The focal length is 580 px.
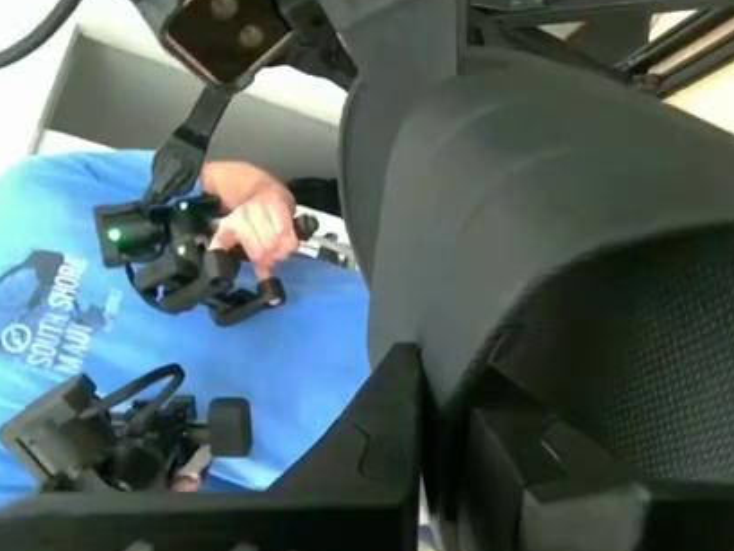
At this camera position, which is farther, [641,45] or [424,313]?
[641,45]

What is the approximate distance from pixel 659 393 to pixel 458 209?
0.07m

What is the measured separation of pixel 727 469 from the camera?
0.409 feet

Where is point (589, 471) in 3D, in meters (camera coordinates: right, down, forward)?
(0.024, 0.021, 0.062)

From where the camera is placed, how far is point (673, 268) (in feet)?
0.42

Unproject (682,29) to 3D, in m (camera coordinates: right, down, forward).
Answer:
(0.349, -0.271, 0.627)

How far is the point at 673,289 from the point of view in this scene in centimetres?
12.7

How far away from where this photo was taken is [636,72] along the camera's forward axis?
665 millimetres

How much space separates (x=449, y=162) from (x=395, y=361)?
1.90 inches

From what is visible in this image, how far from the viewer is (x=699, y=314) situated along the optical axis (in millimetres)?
126

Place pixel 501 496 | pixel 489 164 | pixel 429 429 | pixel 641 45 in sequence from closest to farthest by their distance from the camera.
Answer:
pixel 501 496, pixel 429 429, pixel 489 164, pixel 641 45

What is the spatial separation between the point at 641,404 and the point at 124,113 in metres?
3.64

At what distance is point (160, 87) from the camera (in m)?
3.45

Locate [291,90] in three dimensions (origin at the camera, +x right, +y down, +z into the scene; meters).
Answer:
(-0.452, -1.114, 3.509)

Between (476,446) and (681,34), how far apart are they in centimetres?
70.7

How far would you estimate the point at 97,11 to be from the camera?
316.5 cm

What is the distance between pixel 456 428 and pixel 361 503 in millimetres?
51

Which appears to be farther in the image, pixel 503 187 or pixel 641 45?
pixel 641 45

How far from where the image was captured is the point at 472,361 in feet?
0.27

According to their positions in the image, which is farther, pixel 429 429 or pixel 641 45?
pixel 641 45

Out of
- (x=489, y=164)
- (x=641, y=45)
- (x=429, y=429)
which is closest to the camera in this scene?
(x=429, y=429)

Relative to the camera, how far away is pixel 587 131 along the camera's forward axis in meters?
0.11

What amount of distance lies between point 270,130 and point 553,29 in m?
3.25
